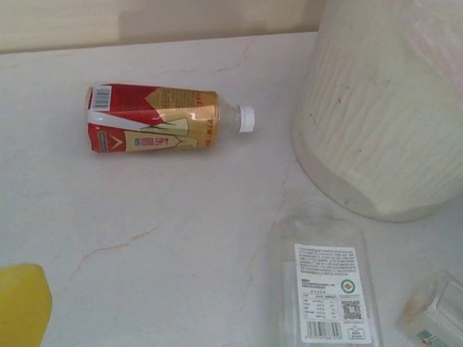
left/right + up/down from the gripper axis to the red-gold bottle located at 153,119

You'd move 10.6 cm to the left and 10.8 cm down.

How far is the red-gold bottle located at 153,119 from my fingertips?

36.1 cm from the fingertips.

